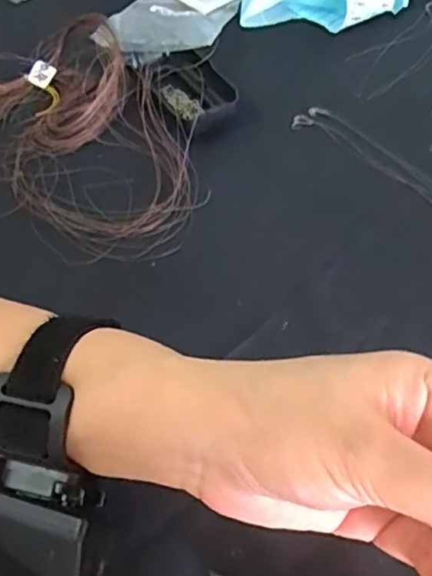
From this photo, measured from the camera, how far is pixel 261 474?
192 mm

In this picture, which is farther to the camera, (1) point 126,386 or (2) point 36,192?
(2) point 36,192

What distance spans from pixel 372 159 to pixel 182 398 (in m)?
0.27

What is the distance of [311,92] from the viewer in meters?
0.46

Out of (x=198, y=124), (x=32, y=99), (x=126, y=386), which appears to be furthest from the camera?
(x=32, y=99)

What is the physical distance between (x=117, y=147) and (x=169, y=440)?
0.28 m

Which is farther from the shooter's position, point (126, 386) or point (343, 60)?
point (343, 60)

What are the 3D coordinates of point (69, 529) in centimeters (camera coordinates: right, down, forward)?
(-5.8, 9.6, 23.4)

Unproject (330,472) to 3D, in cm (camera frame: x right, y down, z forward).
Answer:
(3.5, 5.6, 18.3)

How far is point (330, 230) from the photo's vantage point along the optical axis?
0.37 m

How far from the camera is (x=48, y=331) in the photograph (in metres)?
0.24

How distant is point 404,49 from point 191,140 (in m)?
0.21

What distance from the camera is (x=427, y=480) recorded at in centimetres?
17.1

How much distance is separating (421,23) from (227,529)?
1.455ft

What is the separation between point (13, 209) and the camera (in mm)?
401

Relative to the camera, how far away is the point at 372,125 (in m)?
0.44

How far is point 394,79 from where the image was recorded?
1.530 feet

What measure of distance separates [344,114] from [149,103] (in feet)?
0.48

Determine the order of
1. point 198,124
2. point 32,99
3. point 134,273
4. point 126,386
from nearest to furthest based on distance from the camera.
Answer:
point 126,386, point 134,273, point 198,124, point 32,99

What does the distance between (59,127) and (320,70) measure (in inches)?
8.25

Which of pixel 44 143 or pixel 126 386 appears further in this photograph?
pixel 44 143

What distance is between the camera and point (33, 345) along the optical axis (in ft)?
0.79

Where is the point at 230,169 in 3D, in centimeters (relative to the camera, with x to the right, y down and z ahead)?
(1.0, -8.0, 41.2)
